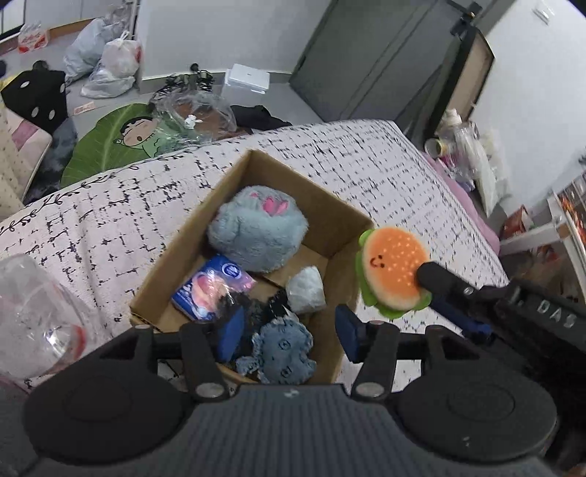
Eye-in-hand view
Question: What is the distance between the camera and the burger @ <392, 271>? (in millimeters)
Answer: 157 millimeters or so.

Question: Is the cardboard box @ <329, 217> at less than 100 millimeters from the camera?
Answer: no

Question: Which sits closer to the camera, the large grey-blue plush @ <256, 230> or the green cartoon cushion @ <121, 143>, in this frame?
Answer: It looks like the large grey-blue plush is nearer.

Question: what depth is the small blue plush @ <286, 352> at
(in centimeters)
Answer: Its depth is about 21.2 centimeters.

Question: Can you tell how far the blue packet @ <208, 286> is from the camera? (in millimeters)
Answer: Close to 243 millimeters.

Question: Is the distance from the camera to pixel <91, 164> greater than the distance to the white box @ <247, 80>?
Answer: no

